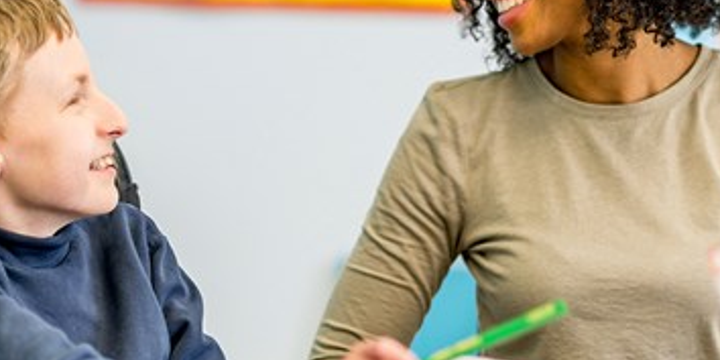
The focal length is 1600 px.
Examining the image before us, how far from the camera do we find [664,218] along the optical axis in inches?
62.3

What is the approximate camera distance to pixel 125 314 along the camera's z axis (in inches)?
55.2

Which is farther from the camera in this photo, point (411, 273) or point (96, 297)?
point (411, 273)

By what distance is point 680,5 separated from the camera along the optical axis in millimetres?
1704

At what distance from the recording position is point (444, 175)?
167 centimetres

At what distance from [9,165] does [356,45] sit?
1256 mm

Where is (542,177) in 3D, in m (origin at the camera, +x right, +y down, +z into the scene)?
(0.19, 0.00, 1.63)

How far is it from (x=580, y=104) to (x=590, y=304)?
0.73 ft

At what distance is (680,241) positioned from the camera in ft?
5.14

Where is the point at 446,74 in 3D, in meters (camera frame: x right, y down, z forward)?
(0.14, -0.17, 2.63)

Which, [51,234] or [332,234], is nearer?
[51,234]

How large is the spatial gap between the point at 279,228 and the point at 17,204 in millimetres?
1192

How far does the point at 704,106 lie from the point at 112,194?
629 mm

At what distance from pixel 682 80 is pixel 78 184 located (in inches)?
25.9

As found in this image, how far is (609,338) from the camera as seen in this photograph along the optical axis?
5.13 feet

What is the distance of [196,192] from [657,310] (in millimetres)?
1101

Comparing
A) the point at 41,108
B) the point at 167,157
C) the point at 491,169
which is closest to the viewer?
the point at 41,108

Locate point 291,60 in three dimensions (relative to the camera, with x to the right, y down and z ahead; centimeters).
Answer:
(-11, -19, 254)

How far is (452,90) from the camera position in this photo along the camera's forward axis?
172cm

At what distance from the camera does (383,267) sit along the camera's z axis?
1.66 m

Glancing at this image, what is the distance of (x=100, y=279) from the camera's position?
1.43 m

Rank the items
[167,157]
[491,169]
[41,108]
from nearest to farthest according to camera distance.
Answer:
[41,108] → [491,169] → [167,157]
